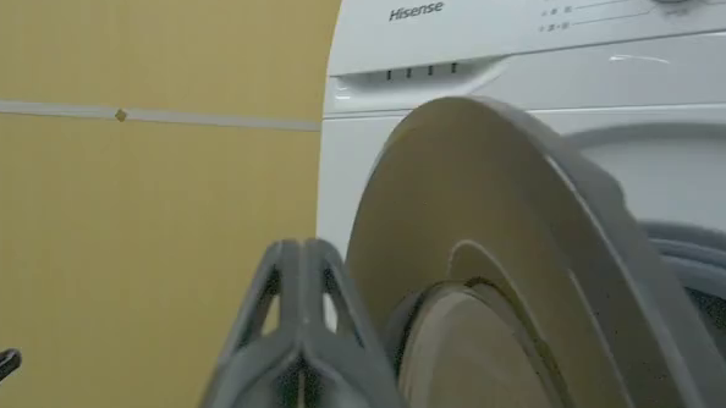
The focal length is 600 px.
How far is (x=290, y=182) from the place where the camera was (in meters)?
1.09

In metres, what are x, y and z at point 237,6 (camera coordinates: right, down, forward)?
(-0.198, -0.311, 0.939)

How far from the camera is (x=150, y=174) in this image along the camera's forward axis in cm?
91.5

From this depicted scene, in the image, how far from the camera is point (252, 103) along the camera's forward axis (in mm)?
987

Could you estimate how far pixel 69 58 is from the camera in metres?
0.79

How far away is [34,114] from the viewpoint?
30.56 inches

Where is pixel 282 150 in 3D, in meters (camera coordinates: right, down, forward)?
(-0.143, -0.094, 1.059)

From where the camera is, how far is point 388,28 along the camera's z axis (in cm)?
51.1

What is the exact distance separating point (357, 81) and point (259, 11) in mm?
493

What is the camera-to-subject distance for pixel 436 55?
46.4cm

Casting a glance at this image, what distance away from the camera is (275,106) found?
101.9 centimetres

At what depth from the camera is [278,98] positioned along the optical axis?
1016 millimetres

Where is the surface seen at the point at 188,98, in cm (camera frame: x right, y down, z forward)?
(-27.0, -16.4, 91.3)
